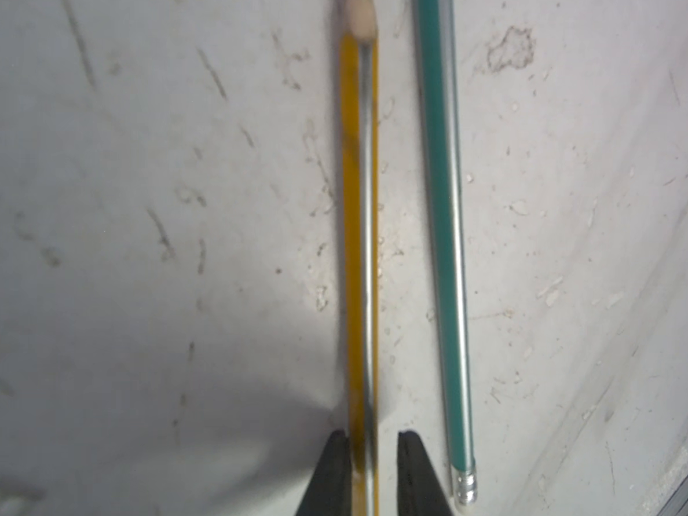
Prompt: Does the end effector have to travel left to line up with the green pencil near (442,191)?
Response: No.

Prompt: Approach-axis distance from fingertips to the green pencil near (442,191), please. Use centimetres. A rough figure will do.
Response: I'd say 2 centimetres.

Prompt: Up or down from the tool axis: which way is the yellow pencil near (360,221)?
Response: Move up.

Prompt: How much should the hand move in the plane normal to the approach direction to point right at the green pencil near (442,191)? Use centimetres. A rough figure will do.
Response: Move the gripper 1 centimetre to the right and 6 centimetres up.

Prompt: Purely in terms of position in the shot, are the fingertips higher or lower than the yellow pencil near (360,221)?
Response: The fingertips are lower in the shot.

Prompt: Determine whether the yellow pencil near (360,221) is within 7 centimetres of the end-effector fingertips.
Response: Yes.

